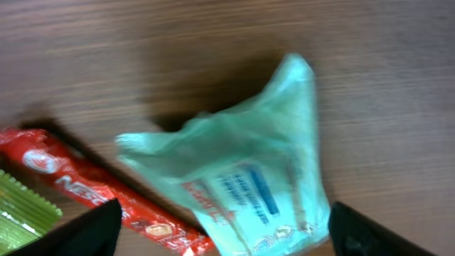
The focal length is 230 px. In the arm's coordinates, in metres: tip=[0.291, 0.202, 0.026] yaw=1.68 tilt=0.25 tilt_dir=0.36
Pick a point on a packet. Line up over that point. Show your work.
Packet: pixel (232, 166)
Going straight down, the gripper lands at: (223, 185)
Offset right in the picture ~ 0.005 m
Offset up in the picture ~ 0.009 m
Picture right, in the arm's axes = (cos(yaw), sin(yaw)) = (cos(1.68), sin(1.68)) = (-0.109, 0.994)
Picture up, in the arm's axes = (-sin(yaw), cos(yaw)) = (-0.994, -0.109)
Move = offset right * picture right + offset up * picture up = 0.005 * (-0.109, 0.994) + 0.009 * (-0.994, -0.109) = (-0.009, 0.004) m
Target = tip + move = (0.291, 0.202) + (-0.009, 0.004) = (0.282, 0.206) m
Distance to move = sqrt((-0.009)**2 + 0.004**2) = 0.010 m
Lined up before the move (within 0.02 m)? 0.010 < 0.02, so yes
